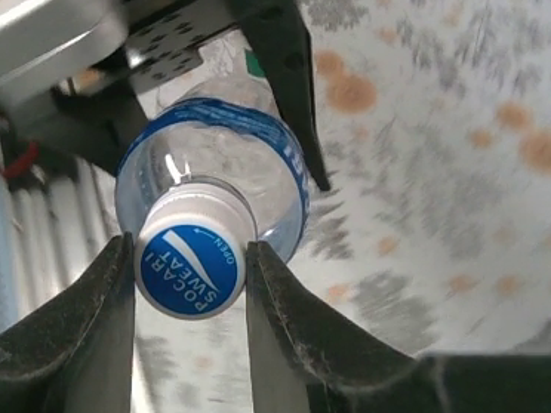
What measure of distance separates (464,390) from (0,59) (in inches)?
5.47

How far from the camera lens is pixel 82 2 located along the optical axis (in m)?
0.134

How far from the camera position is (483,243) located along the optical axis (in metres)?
0.497

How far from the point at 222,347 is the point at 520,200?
0.479 meters

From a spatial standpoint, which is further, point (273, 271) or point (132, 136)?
point (132, 136)

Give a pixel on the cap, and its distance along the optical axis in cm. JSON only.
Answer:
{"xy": [191, 252], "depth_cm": 13.0}

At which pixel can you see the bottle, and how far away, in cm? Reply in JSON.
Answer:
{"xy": [243, 156], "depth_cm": 18.3}

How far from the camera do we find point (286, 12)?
0.193m

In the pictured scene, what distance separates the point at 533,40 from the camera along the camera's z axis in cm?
57.5

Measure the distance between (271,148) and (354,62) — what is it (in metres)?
0.415

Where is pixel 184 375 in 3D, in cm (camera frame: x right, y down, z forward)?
(-1.6, 2.9, 10.1)

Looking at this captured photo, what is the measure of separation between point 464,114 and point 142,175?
428 mm

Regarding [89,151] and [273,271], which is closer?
[273,271]

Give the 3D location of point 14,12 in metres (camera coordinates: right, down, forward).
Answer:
(-0.062, -0.046, 0.130)

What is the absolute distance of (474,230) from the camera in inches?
19.75

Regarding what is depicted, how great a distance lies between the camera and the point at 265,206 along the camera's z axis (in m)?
0.182

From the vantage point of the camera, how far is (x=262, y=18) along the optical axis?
0.629 feet

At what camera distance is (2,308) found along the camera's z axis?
491 mm

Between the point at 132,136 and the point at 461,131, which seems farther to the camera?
the point at 461,131
